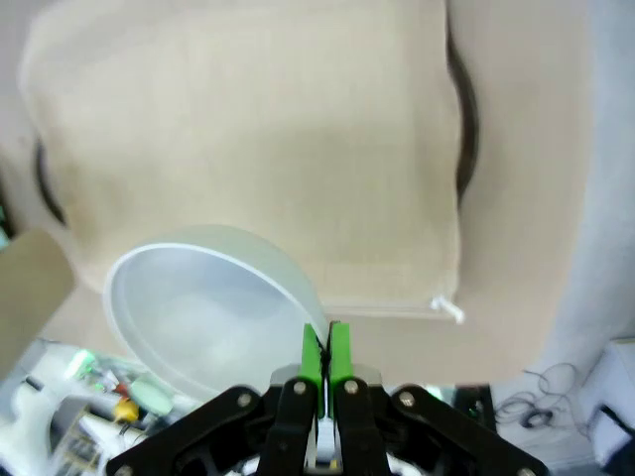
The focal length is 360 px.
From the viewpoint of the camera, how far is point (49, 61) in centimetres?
26.1

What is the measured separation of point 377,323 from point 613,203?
1342 mm

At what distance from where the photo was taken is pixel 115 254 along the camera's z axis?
36.6 cm

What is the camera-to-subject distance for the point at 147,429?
0.86 metres

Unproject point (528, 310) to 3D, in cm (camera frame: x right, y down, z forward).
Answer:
(21.2, 6.7, 32.1)

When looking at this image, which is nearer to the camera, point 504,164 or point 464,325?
point 504,164

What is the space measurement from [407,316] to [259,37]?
0.28 meters

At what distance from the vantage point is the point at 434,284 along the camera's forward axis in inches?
12.53

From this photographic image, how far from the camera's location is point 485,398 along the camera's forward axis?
135.5 cm

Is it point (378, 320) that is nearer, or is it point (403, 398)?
point (403, 398)

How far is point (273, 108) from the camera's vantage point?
0.850ft

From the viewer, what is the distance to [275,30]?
22.9cm

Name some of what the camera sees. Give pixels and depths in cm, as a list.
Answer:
- beige mat [248,128]: 27.0 cm
- bowl [208,307]: 18.6 cm

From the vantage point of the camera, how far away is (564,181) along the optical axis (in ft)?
0.82

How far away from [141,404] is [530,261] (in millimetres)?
881

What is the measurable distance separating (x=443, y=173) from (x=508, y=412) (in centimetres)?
213.7

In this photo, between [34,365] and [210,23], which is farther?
[34,365]

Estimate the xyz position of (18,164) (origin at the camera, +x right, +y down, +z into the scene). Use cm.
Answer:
(-38.3, -10.3, 33.6)
